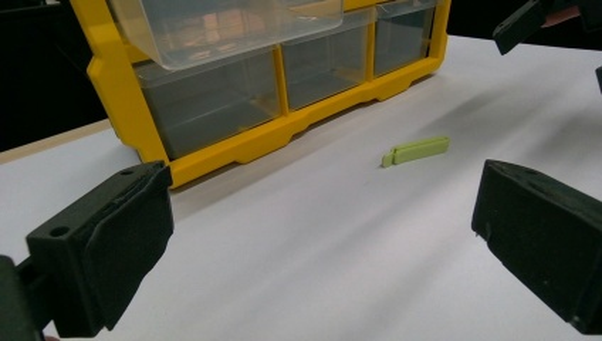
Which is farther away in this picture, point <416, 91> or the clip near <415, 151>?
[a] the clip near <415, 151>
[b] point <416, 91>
[b]
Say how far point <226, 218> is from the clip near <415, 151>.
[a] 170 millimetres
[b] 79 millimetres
[a]
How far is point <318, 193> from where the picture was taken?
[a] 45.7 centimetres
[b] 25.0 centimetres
[b]
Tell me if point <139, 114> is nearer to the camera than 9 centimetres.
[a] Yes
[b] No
[b]
